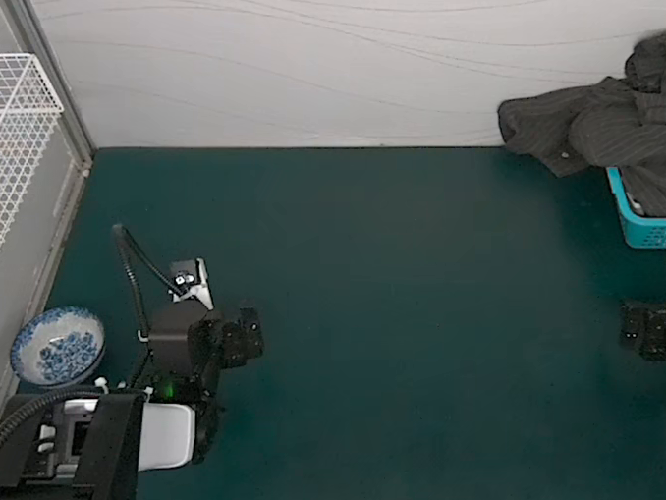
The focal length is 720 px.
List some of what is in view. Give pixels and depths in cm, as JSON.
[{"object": "blue white ceramic bowl", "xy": [59, 349], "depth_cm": 98.0}]
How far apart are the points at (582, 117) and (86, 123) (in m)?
0.84
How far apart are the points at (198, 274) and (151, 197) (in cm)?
40.0
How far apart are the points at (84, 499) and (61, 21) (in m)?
0.84
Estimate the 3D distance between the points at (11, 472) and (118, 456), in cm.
6.9
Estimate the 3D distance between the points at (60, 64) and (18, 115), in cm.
44.2
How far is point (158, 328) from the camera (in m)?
0.73
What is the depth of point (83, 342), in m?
0.98
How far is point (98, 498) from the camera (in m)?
0.46
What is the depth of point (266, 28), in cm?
109.5
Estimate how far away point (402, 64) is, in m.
1.15
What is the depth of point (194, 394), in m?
0.76
